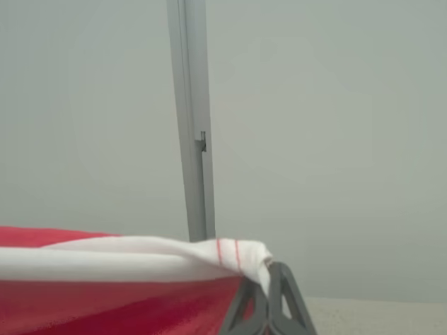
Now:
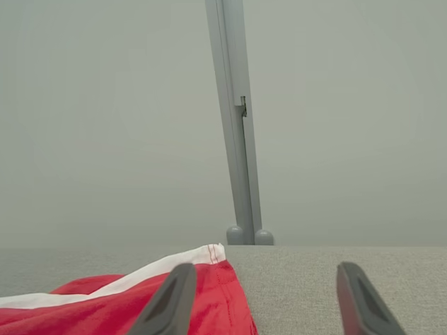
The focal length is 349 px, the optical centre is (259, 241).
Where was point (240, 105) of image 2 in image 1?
[200, 140]
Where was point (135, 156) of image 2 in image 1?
[87, 182]
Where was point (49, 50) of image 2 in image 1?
[2, 68]
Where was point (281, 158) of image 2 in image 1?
[239, 196]
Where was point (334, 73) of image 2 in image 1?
[294, 118]
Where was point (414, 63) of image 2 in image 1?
[370, 116]
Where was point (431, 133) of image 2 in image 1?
[385, 183]
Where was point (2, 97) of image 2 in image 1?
out of view
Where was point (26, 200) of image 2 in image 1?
out of view
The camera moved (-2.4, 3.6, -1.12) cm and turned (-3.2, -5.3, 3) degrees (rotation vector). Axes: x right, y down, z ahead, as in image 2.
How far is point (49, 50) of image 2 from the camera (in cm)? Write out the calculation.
Match in image 1: (2, 68)
Lens distortion: too large to triangulate
Depth ≈ 63.6 cm
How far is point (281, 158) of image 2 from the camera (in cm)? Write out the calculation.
Match in image 1: (239, 196)
Lens distortion: small
Without the rotation = (239, 196) rotated by (3.2, 5.3, -3) degrees = (268, 176)
Shift in y = 176 − 158 = 18 px
Pixels from centre = 176 − 241 = -65 px
Depth = (focal length × move down − pixels from centre × move ahead) / shift = (349 × 3.6 − (-65) × (-1.12)) / 18 = (1256.4 − 72.8) / 18 = 1183.6 / 18 = 65.8 cm
